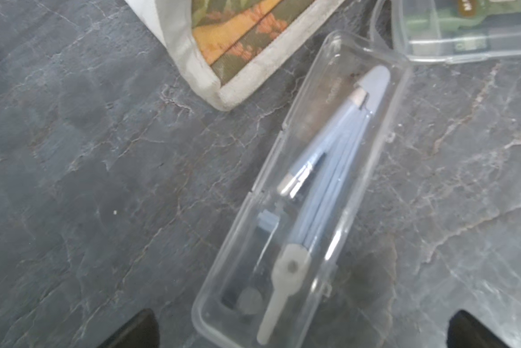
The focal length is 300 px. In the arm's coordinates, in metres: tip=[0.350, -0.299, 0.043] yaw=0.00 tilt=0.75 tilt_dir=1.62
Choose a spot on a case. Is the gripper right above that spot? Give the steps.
Case: pixel (269, 276)
Going straight down, the gripper lands at: (308, 298)
Error right in the image ≈ -0.017 m
Error up in the image ≈ 0.008 m
Image right, in the arm's axes = (cos(yaw), sin(yaw)) = (cos(0.00), sin(0.00)) = (1.000, 0.000)
Image up, in the arm's axes = (-sin(yaw), cos(yaw)) = (0.000, 1.000)
Move = error right × image right + error up × image up = -0.017 × (1.000, 0.000) + 0.008 × (0.000, 1.000) = (-0.017, 0.008) m
Goal = tip + move = (0.350, -0.299) + (-0.017, 0.008) = (0.333, -0.291) m
Length of the move = √((-0.017)² + 0.008²) = 0.019 m
Lined up (within 0.02 m)? 0.019 < 0.02, so yes
